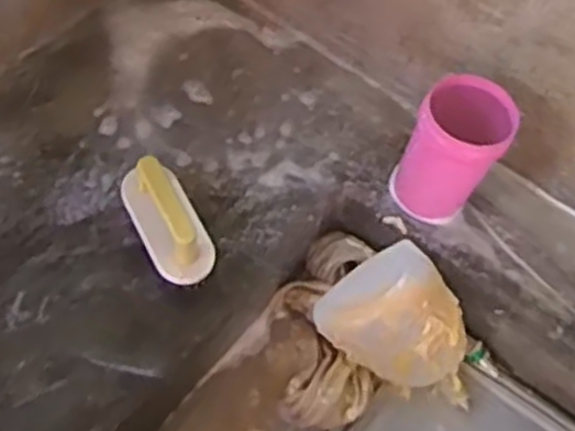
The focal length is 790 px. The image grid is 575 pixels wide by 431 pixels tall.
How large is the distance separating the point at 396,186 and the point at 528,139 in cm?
14.1

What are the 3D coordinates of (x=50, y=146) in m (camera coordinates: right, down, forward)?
(-0.254, -0.074, 0.826)

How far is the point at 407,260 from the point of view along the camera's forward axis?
0.80 meters

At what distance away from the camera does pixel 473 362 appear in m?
0.86

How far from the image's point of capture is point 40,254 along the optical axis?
76.4 centimetres

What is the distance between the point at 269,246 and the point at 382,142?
0.18m

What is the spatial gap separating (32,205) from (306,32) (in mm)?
383

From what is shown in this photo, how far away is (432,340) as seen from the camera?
2.685ft

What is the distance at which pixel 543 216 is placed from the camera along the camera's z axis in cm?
87.0

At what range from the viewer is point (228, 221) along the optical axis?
0.81m

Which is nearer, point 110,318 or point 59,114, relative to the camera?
point 110,318

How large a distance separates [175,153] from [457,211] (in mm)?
305

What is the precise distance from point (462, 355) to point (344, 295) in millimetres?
139

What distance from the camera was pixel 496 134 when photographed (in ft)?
2.44

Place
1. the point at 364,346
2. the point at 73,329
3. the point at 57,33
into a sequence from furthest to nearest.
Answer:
1. the point at 57,33
2. the point at 364,346
3. the point at 73,329

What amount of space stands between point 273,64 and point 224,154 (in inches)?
5.65

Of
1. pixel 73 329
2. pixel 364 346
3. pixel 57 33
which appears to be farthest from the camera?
pixel 57 33

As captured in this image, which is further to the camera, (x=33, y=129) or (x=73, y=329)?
(x=33, y=129)

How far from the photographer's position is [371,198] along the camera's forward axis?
0.85 meters

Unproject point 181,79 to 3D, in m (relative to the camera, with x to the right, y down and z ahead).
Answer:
(-0.122, -0.157, 0.900)

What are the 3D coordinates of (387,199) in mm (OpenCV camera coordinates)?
(105, -17, 852)

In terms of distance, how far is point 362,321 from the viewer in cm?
80.6
